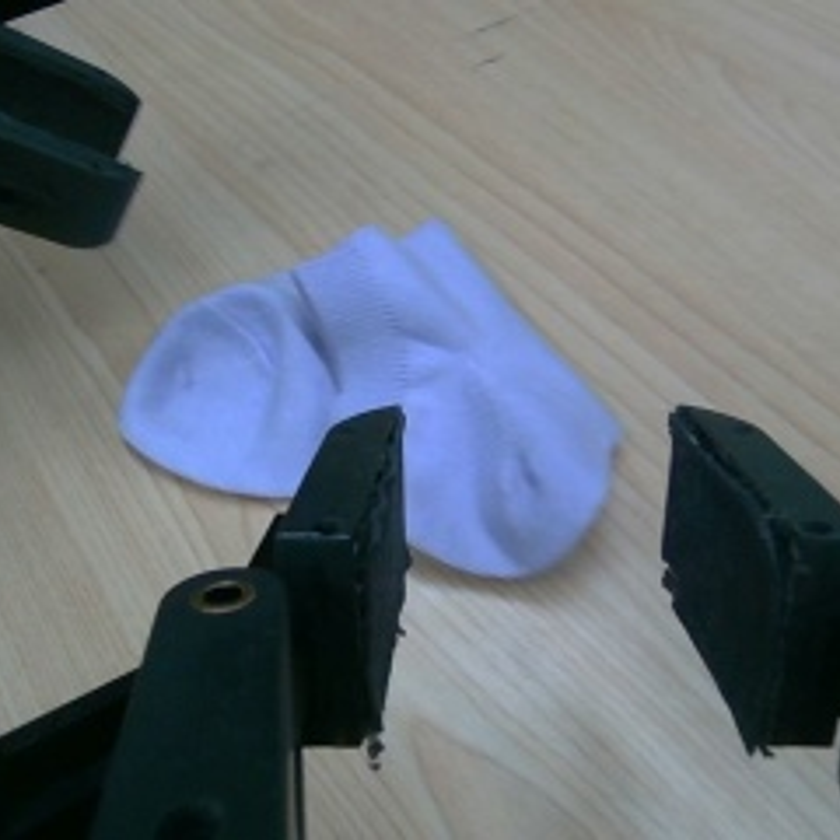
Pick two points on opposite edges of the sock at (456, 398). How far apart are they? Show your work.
Actual span: about 12.2 cm
Opposite edges: (182, 308), (611, 449)
Apparent span = sqrt((611 - 182)^2 + (449 - 308)^2) = 452 px
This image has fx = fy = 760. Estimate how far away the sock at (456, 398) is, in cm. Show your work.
Depth = focal length * actual span / apparent span = 760 * 12.2 / 452 = 20.5 cm
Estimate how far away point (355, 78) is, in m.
0.295
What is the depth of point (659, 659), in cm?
16.3
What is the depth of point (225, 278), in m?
0.235
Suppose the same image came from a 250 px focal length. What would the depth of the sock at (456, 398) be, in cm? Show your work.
Depth = focal length * actual span / apparent span = 250 * 12.2 / 452 = 6.7 cm
